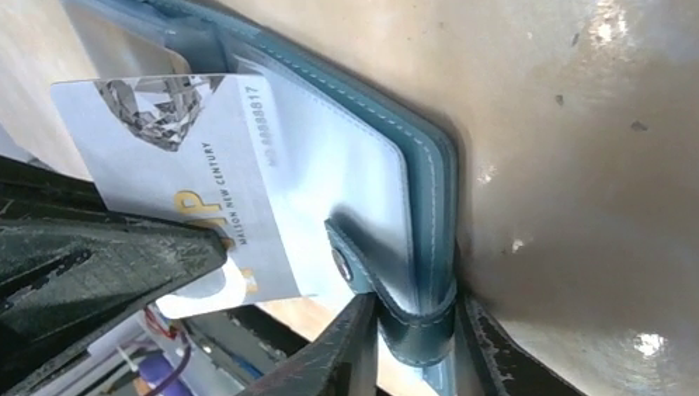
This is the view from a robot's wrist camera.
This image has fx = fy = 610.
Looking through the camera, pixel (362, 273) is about 15.3 centimeters away.
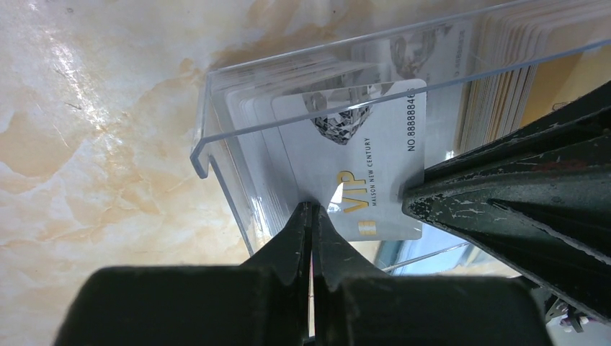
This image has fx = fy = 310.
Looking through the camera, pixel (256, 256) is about 8.6 centimeters away.
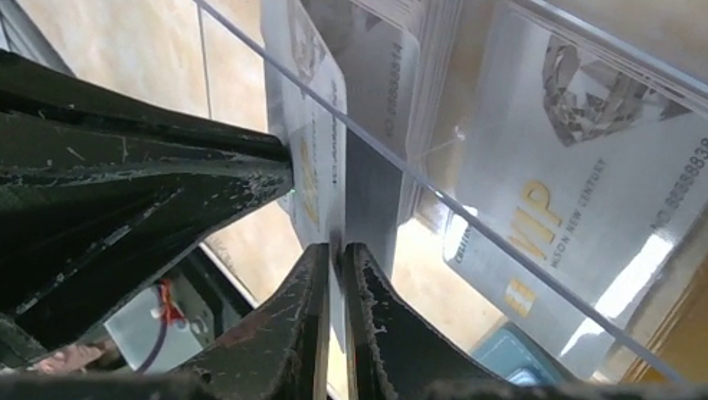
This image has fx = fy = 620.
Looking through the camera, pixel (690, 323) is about 9.5 centimeters away.
